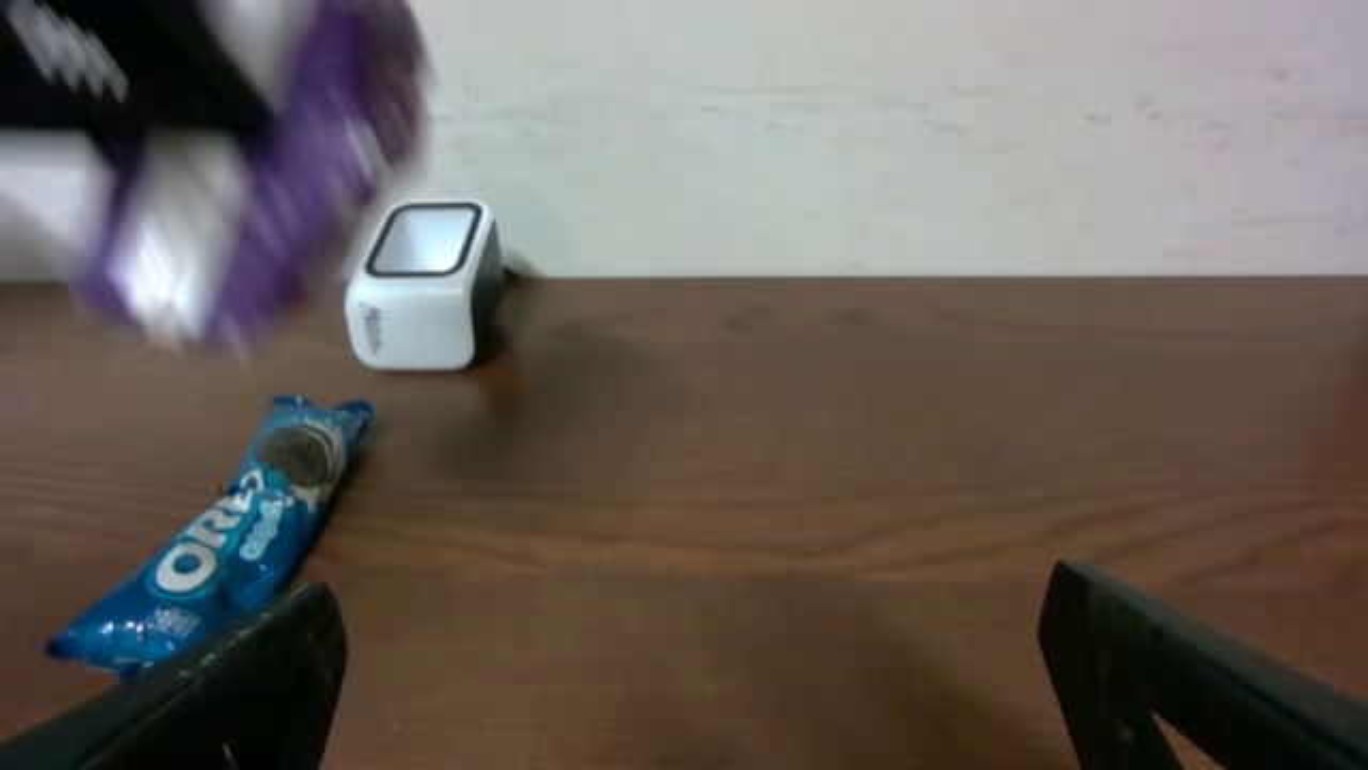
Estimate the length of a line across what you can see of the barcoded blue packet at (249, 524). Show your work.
Physical span ≈ 17.7 cm
Edges: (115, 670), (362, 402)
Span in pixels = √((362 − 115)² + (670 − 402)²) = 364 px
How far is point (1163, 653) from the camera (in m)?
0.073
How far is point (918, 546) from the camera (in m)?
0.327
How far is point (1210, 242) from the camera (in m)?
0.567
